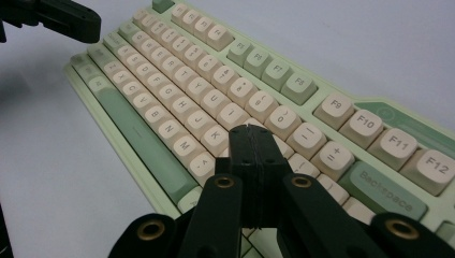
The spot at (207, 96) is 3.1 centimeters above the table.
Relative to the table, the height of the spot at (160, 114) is 2.9 centimeters.
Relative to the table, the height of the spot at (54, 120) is 0.0 centimeters.
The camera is 15.9 centimeters above the table.
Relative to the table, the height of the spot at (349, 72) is 0.0 centimeters.
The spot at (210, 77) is 3.0 centimeters above the table.
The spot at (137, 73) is 2.9 centimeters above the table.
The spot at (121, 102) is 2.7 centimeters above the table.
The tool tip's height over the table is 6.0 centimeters.
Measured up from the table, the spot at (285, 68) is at 3.9 centimeters.
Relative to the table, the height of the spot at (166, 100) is 2.9 centimeters.
